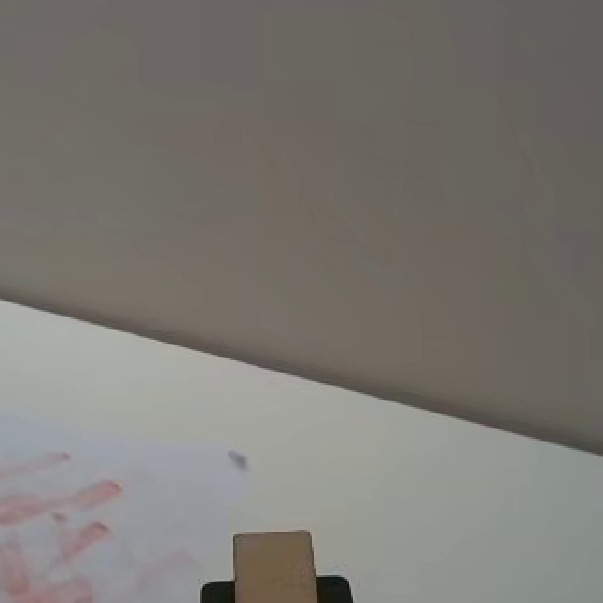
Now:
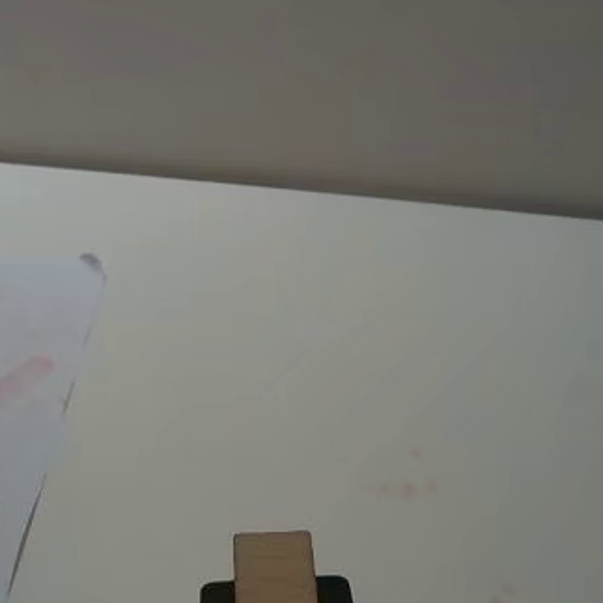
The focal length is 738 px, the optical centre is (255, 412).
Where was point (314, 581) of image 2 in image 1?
on the gripper
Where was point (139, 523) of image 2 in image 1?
out of view
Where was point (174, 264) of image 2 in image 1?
[320, 476]
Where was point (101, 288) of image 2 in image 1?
[248, 489]
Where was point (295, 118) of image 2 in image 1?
[452, 355]
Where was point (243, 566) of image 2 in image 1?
on the gripper
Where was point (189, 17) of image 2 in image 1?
[373, 254]
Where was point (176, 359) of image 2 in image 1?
hidden
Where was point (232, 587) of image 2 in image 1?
on the gripper
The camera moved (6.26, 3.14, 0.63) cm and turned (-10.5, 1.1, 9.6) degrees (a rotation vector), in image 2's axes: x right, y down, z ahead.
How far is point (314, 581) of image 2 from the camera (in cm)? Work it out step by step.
Match in image 1: it moves with the camera, so can't triangulate
Depth: about 15.8 cm
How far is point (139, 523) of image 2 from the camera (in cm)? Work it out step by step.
Match in image 1: out of view, so can't triangulate
Depth: about 27.1 cm
